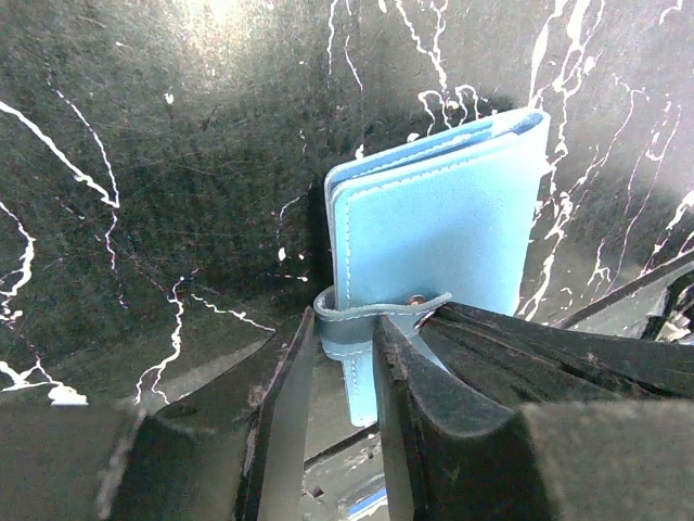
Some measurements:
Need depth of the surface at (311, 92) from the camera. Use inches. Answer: 4.4 in
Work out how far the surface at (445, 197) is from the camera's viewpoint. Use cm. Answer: 13.2 cm
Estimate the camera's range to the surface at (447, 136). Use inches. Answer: 5.2 in
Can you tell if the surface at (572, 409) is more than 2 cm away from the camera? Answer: yes
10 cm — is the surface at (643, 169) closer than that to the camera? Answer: no
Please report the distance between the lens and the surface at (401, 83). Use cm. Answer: 12.4 cm
